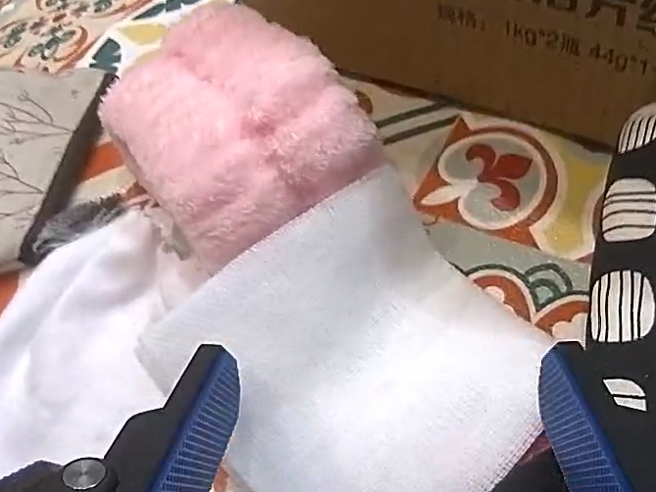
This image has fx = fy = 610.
Since the pink cloth seen at [239, 127] won't move, the white textured towel seen at [386, 379] must go to the left in the image to meet it.
Looking at the image, the pink cloth seen at [239, 127] is positioned relative to the white textured towel seen at [386, 379] in this vertical direction: up.
